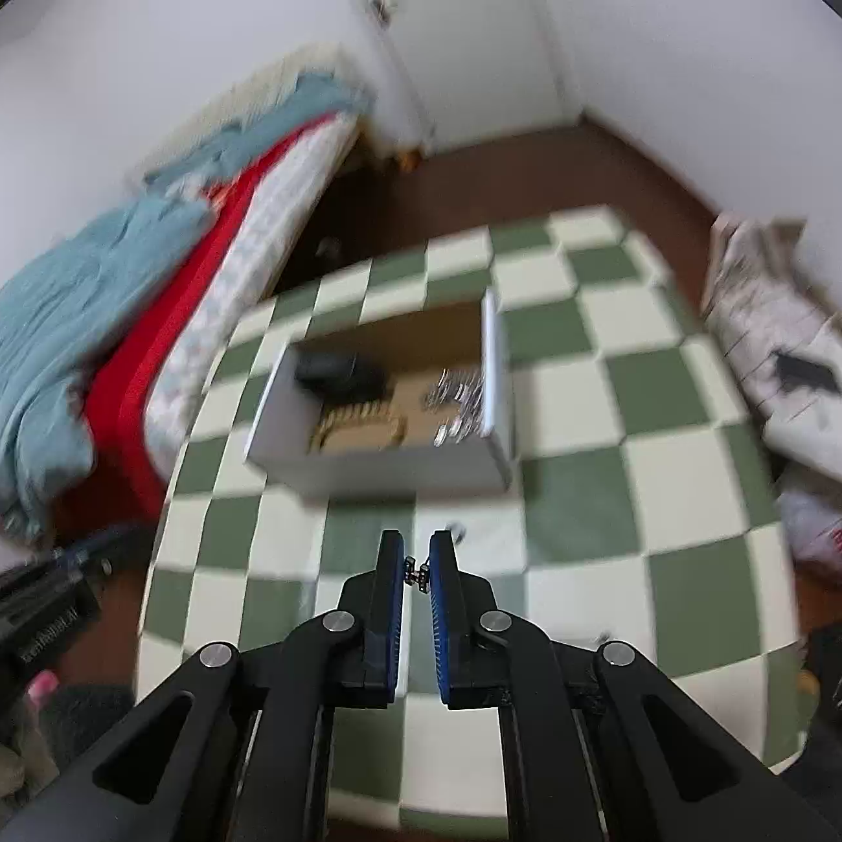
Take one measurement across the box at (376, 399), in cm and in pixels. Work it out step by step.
Real size ≈ 13.8 cm
Edge pixels: (372, 321), (382, 498)
Size in the image = √((382 - 372)² + (498 - 321)²) = 177 px
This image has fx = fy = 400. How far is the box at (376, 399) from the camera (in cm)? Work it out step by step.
Distance = focal length × real size / size in the image = 400 × 13.8 / 177 = 31.2 cm
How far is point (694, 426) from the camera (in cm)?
23.1
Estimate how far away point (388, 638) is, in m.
0.076
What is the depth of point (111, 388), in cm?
51.8
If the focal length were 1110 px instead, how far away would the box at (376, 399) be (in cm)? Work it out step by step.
Distance = focal length × real size / size in the image = 1110 × 13.8 / 177 = 86.5 cm
